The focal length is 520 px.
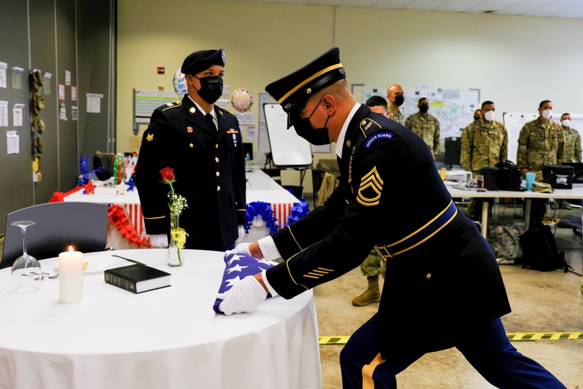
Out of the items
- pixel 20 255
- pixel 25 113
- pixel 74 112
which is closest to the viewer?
pixel 20 255

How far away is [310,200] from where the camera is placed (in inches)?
363

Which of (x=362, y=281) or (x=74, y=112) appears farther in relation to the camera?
(x=74, y=112)

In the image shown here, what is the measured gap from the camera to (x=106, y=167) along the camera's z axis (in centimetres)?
542

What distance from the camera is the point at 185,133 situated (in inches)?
97.0

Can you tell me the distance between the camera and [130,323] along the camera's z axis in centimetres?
134

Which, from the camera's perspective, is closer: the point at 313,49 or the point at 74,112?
the point at 74,112

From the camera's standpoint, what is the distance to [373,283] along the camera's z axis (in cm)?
382

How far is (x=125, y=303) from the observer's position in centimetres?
149

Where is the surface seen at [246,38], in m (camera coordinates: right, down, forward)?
(-0.78, -2.72, 9.00)

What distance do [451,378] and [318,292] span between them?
159 cm

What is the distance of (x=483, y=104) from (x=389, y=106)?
2.44 m

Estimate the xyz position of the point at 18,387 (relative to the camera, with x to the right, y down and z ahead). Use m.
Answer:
(-0.62, 0.44, 1.17)

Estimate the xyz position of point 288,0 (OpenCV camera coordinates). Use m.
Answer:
(-0.05, -3.31, 8.81)

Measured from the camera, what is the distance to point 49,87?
6.03 m

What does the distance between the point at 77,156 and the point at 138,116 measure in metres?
1.76

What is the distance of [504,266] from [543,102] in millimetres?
3609

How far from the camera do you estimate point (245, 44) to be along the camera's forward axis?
900 cm

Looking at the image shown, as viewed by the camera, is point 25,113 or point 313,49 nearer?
point 25,113

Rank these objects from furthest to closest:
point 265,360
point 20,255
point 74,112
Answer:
point 74,112 → point 20,255 → point 265,360

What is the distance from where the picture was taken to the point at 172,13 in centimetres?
874

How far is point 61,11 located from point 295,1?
3960 millimetres

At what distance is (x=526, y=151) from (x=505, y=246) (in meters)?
3.14
